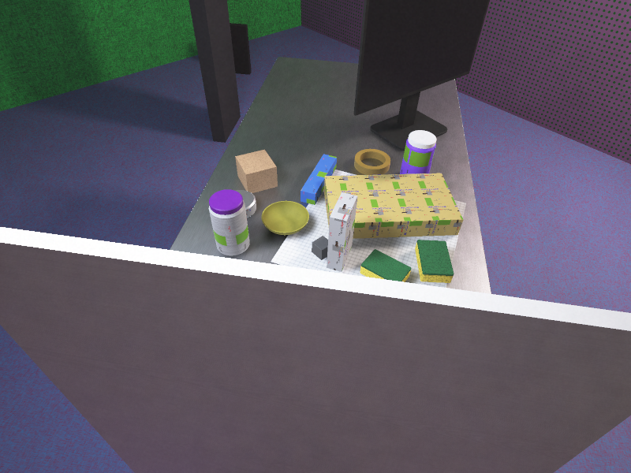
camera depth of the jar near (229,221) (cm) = 90
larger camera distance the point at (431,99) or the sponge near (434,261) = point at (431,99)
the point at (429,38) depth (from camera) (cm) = 119
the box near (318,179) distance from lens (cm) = 114
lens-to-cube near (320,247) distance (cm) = 96
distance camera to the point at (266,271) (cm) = 40
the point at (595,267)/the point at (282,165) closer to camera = point at (282,165)
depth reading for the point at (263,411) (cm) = 61
